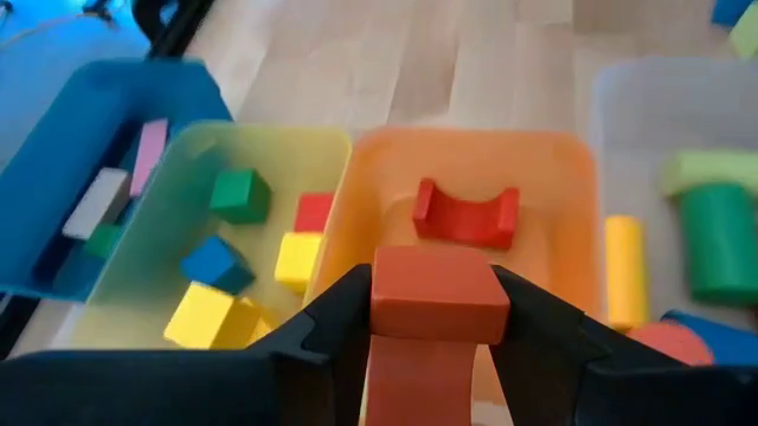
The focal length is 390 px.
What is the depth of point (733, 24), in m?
0.289
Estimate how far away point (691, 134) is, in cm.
24.5
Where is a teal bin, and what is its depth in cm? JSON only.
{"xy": [71, 166], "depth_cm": 30.8}
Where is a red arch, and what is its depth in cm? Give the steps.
Pixel: (466, 215)
Opposite edges: (415, 208), (515, 220)
Span in the image = √((515 − 415)² + (220 − 208)²) = 101 px
Real span ≈ 6.0 cm
Distance = focal length × real span / span in the image = 390 × 6.0 / 101 = 23.2 cm
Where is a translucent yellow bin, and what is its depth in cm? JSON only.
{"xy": [207, 142], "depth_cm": 26.5}
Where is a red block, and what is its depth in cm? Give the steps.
Pixel: (438, 296)
Opposite edges: (371, 334), (501, 340)
Span in the image = √((501 − 371)² + (340 − 334)²) = 130 px
Real span ≈ 2.9 cm
Distance = focal length × real span / span in the image = 390 × 2.9 / 130 = 8.7 cm
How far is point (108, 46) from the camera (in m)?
2.049
